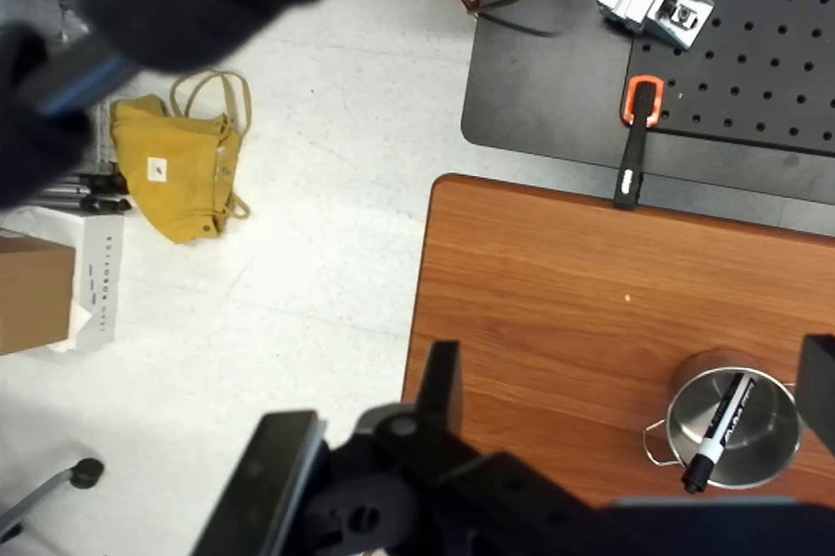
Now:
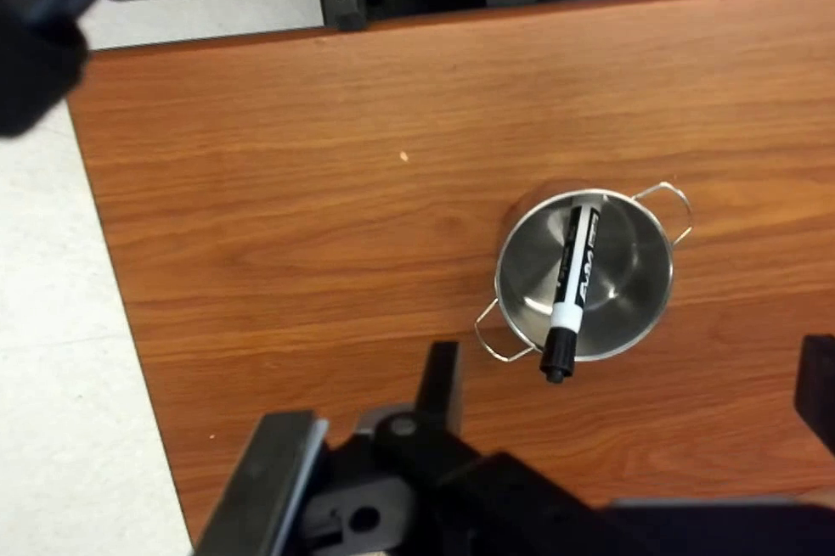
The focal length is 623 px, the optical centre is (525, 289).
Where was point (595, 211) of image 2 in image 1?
[753, 381]
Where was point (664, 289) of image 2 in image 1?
[788, 455]
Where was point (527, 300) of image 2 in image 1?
[684, 427]
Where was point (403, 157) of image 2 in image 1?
[627, 298]
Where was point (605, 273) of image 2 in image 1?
[744, 426]
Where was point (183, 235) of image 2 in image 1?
[466, 302]
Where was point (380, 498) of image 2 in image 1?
on the gripper
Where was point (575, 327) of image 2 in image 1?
[714, 459]
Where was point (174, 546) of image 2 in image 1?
hidden
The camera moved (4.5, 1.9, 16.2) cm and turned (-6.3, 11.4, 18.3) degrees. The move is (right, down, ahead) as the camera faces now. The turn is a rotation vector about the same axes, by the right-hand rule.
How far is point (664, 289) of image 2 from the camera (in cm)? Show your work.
Same point in image 1: (788, 455)
Lens distortion: small
Corrected for the turn = (788, 455) rotated by (6.3, -11.4, -18.3) degrees = (675, 312)
Shift in y = 312 - 289 = 23 px
Pixels from centre = 312 - 289 = 23 px
Depth = (focal length * move down - pixels from centre * move ahead) / shift = (623 * 1.9 - 23 * 16.2) / 23 = (1183.7 - 372.6) / 23 = 811.1 / 23 = 35.3 cm
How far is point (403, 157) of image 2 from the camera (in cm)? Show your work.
Same point in image 1: (627, 298)
Lens distortion: small
Corrected for the turn = (627, 298) rotated by (6.3, -11.4, -18.3) degrees = (491, 218)
Shift in x = 491 - 403 = 88 px
Pixels from centre = 491 - 525 = -34 px
Depth = (focal length * move right - pixels from centre * move ahead) / shift = (623 * 4.5 - (-34) * 16.2) / 88 = (2803.5 - (-550.8)) / 88 = 3354.3 / 88 = 38.1 cm
